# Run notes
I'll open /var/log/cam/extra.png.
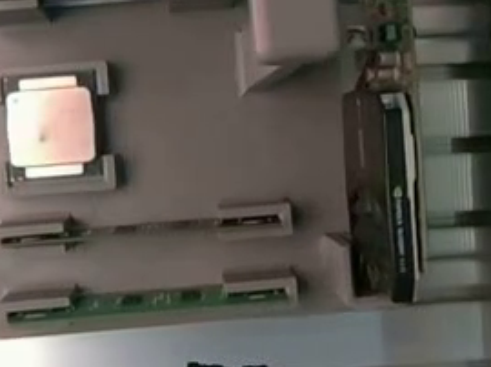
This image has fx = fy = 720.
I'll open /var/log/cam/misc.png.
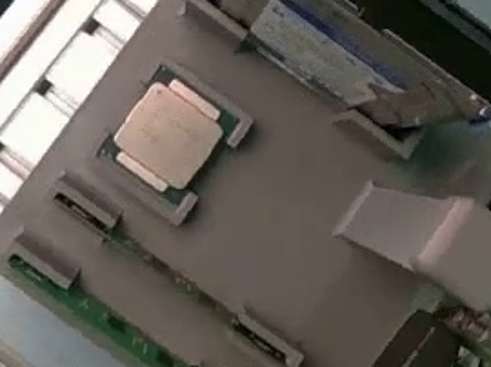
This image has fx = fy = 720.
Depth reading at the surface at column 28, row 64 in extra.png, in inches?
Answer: Depth: 14.1 in.
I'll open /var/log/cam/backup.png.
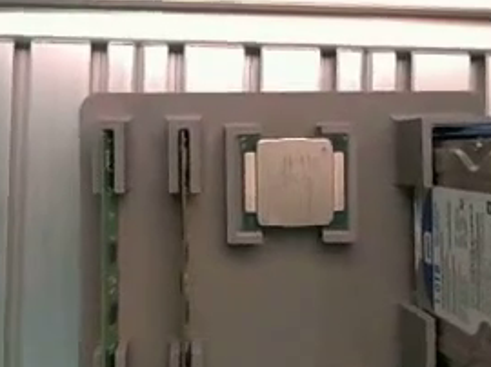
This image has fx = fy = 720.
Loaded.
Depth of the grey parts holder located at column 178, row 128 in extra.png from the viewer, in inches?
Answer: 14.4 in from the camera.
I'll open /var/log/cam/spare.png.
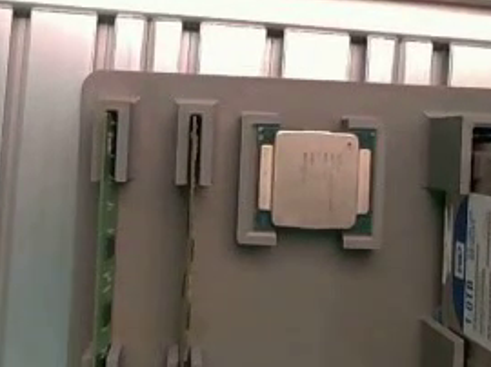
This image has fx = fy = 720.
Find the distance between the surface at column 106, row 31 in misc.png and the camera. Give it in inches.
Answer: 14.5 in from the camera.
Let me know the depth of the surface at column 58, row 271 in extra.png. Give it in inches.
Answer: The surface at column 58, row 271 in extra.png sits about 14.4 in away.
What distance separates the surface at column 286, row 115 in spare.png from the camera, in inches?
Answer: I'd say 13.0 in.
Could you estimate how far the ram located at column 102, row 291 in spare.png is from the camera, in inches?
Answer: Its depth is about 12.2 in.
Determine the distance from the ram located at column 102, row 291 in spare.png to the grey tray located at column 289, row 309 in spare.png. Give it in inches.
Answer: About 3.4 in.
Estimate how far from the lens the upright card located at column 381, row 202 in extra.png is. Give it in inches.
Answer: Estimated at 12.3 in.
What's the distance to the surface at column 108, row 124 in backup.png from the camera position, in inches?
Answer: About 13.2 in.
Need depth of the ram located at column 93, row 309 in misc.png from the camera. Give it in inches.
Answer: 13.7 in from the camera.
